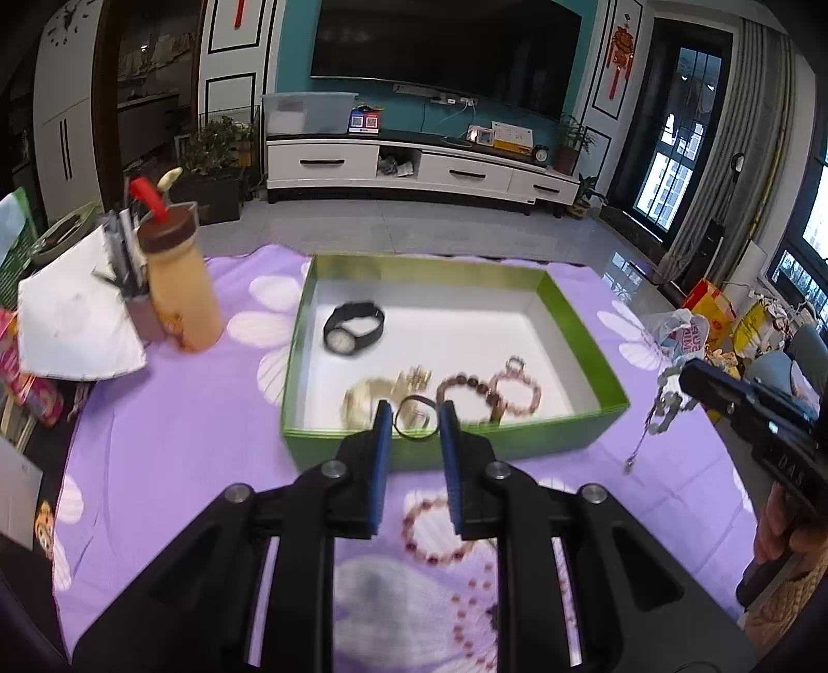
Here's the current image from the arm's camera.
Q: Should the photographer's focus distance for the brown cap seen at column 156, row 237 be set nearer or farther compared with that for the black watch?
A: nearer
Q: Suppose a tracker confused the two and placed the brown cap seen at column 156, row 237 at the black watch's location. In the image, is its error toward the left or right?
A: right
Q: To crop this photo so the brown cap seen at column 156, row 237 stays in but the black watch is cut off, which side should I trim from, left or right?
A: right
Q: Using top-left origin pixel coordinates, which of the black watch or the brown cap seen at column 156, row 237 has the minimum vertical coordinate?
A: the brown cap
